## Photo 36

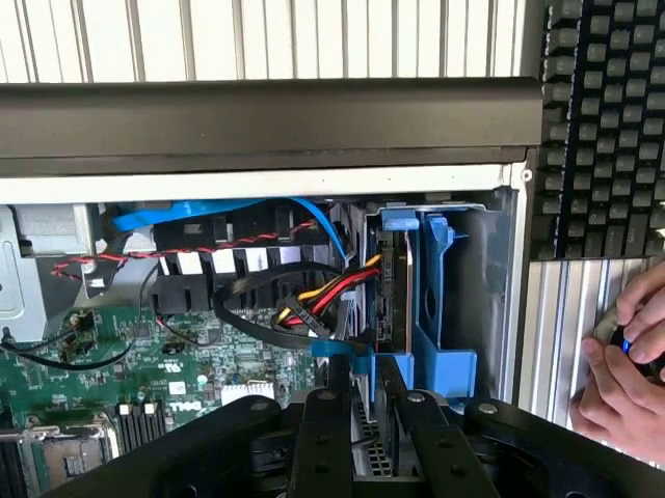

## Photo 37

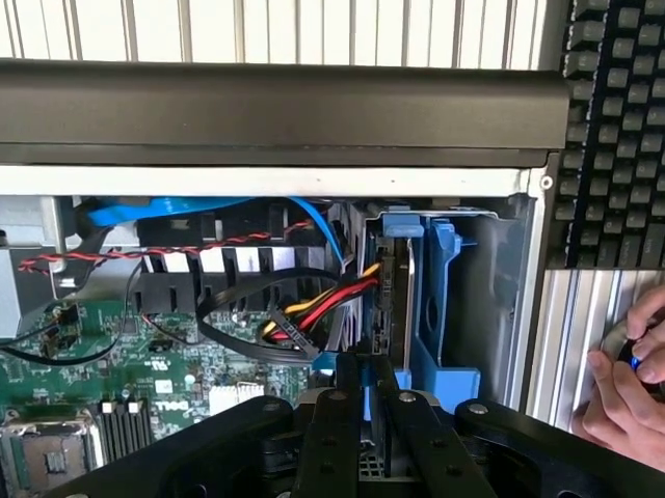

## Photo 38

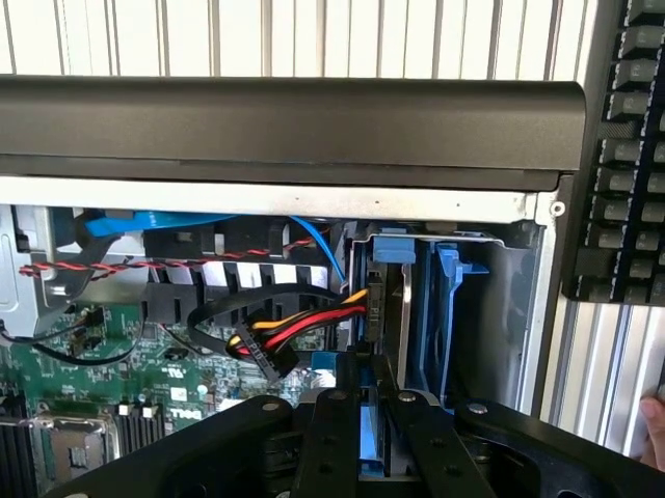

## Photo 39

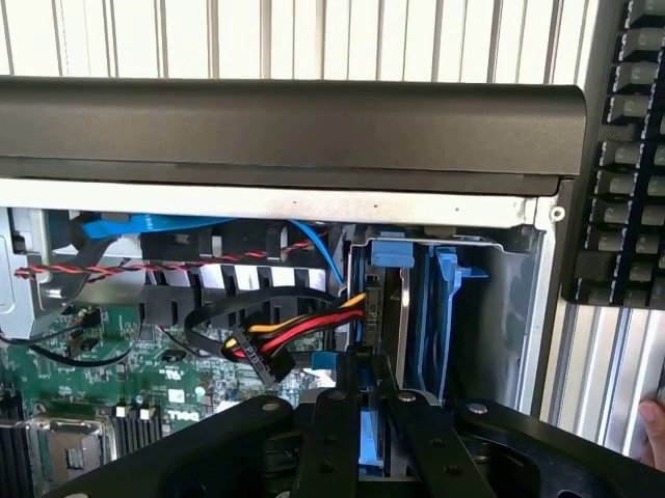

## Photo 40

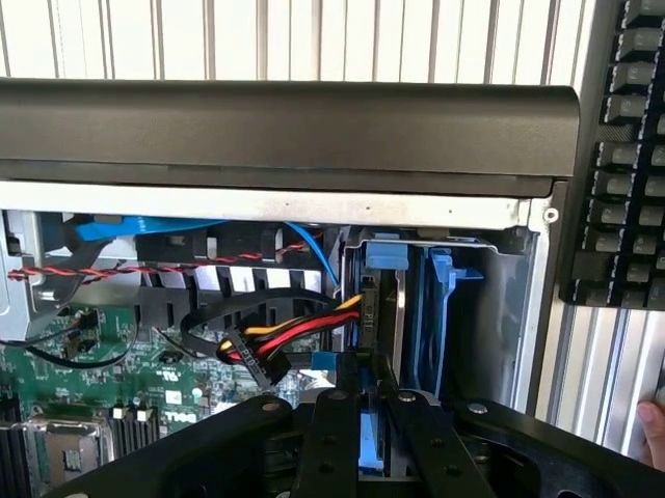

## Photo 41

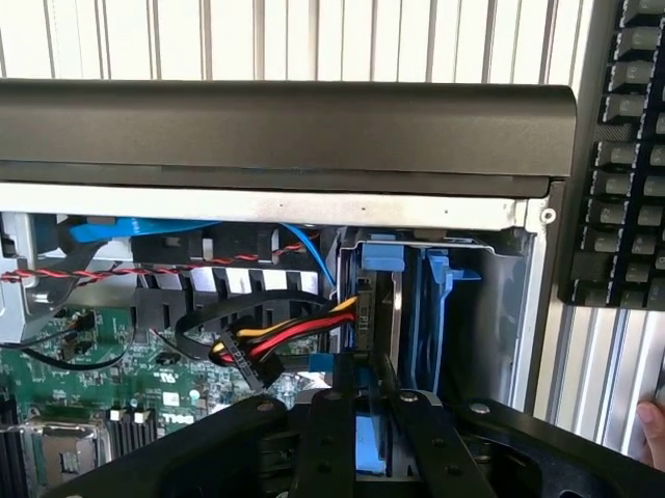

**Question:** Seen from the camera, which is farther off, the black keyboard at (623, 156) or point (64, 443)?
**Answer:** point (64, 443)

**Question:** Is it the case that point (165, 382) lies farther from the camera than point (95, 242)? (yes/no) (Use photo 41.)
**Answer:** yes

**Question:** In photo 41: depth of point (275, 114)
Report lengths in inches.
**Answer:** 5.4

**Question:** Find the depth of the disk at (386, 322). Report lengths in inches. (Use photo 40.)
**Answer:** 6.8

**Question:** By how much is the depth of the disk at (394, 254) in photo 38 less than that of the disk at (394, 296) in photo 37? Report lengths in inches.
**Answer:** 1.1

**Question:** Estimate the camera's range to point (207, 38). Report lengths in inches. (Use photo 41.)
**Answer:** 11.9

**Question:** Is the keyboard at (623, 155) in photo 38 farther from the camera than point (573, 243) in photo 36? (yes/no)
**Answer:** no

